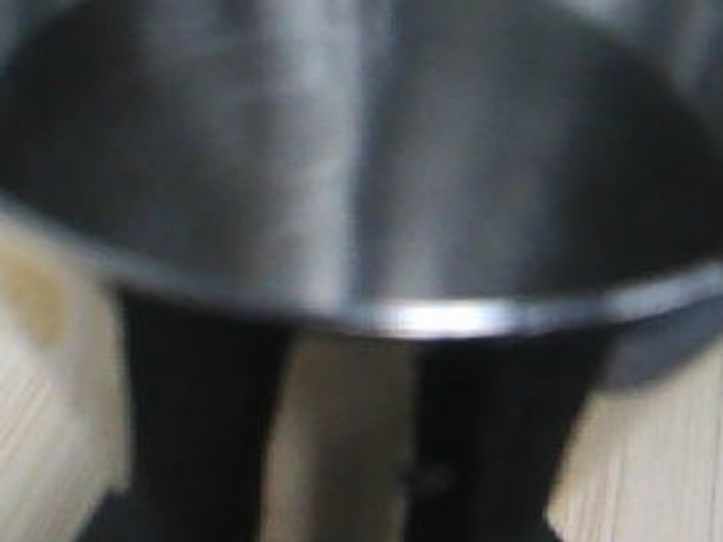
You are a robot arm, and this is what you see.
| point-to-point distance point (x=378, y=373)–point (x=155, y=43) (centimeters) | 5.7 |
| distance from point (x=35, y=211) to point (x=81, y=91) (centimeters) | 1.2 |
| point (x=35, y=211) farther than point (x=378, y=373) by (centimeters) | 3.8 |
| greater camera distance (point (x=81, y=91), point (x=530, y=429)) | point (x=81, y=91) |
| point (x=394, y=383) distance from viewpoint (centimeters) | 6.6 |
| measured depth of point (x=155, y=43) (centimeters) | 11.3 |
